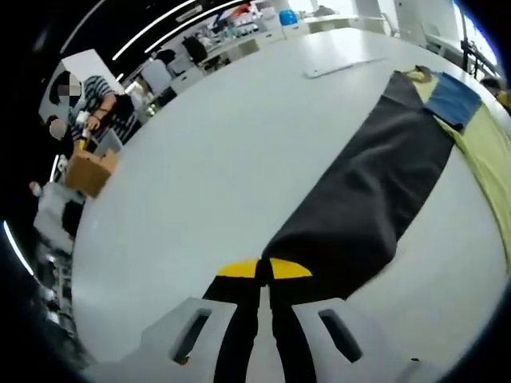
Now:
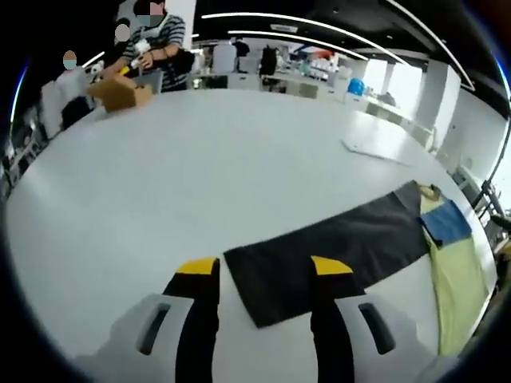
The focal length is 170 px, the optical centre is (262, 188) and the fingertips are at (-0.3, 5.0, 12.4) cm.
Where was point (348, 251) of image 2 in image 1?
[373, 190]
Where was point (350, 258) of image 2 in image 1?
[377, 198]
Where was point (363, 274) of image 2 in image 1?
[399, 212]
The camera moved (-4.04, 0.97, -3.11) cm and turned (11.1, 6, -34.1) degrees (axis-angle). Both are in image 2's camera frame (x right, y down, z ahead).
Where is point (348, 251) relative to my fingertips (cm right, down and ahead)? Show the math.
Match in image 1: (373, 190)
Lens distortion: too large to triangulate
Estimated depth: about 17.7 cm
Right of the camera: about 10.4 cm
Down from the camera: about 7.7 cm
From the fingertips = (right, down, depth) - fingertips = (10.4, 7.7, 17.7) - (-0.3, 5.0, 12.4) = (10.7, 2.7, 5.3) cm
If I closed now, would that point be between the fingertips? no
